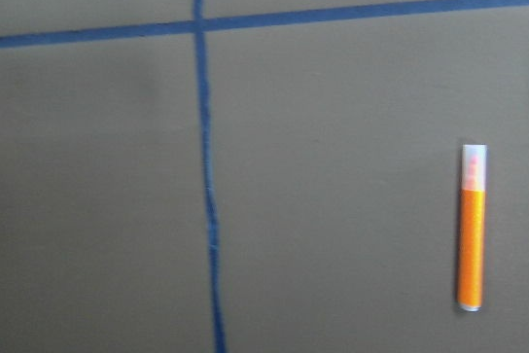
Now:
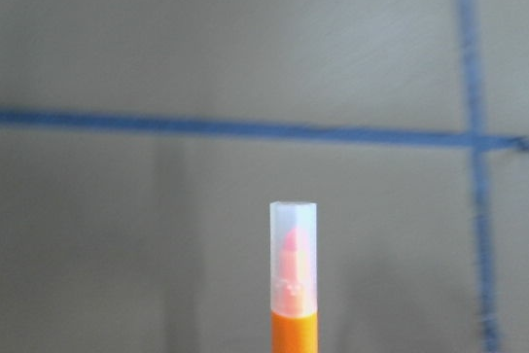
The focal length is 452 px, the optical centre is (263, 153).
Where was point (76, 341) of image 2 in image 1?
[422, 154]
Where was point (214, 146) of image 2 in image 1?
[500, 13]
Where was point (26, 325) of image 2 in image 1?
[390, 146]
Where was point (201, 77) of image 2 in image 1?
out of view
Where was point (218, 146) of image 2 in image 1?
[503, 12]
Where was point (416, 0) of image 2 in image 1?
out of view
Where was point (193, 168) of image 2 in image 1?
[487, 32]
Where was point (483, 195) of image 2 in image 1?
out of view
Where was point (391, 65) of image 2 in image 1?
out of view
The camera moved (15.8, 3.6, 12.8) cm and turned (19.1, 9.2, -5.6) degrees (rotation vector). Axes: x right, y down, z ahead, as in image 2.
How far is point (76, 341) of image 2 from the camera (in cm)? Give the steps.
In image 1: (422, 154)
Lens distortion: small
Without the rotation = (422, 154) rotated by (-19.1, -9.2, 5.6) degrees = (343, 320)
Shift in x = 343 - 76 = 267 px
Pixels from centre = 343 - 263 = 80 px
Depth = (focal length · move right - pixels from centre · move ahead) / shift = (452 · 15.8 - 80 · 12.8) / 267 = (7141.6 - 1024) / 267 = 6117.6 / 267 = 22.9 cm
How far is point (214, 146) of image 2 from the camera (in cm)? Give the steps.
In image 1: (500, 13)
Lens distortion: small
Without the rotation = (500, 13) rotated by (-19.1, -9.2, 5.6) degrees = (411, 190)
Shift in x = 411 - 214 = 197 px
Pixels from centre = 411 - 263 = 148 px
Depth = (focal length · move right - pixels from centre · move ahead) / shift = (452 · 15.8 - 148 · 12.8) / 197 = (7141.6 - 1894.4) / 197 = 5247.2 / 197 = 26.6 cm
